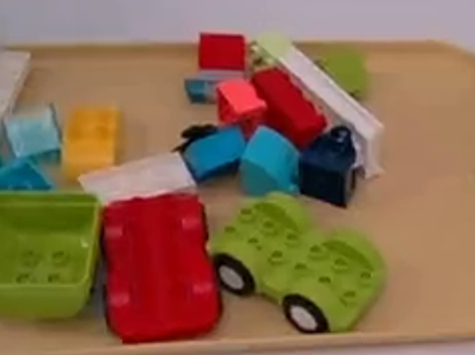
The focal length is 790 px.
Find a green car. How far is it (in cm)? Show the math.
Pixel: (323, 275)
Edge pixels: (227, 225), (369, 304)
Size in pixels = sqrt((369 - 227)^2 + (304 - 225)^2) = 162 px
Physical size: about 9.3 cm
Depth = focal length * physical size / size in pixels = 790 * 9.3 / 162 = 45.4 cm
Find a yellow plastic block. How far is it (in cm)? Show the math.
Pixel: (93, 129)
Edge pixels: (63, 143), (119, 143)
Size in pixels = 119 - 63 = 56 px
Physical size: about 3.5 cm
Depth = focal length * physical size / size in pixels = 790 * 3.5 / 56 = 49.4 cm
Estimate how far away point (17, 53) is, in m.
0.56
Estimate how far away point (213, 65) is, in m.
0.55
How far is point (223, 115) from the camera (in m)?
0.52
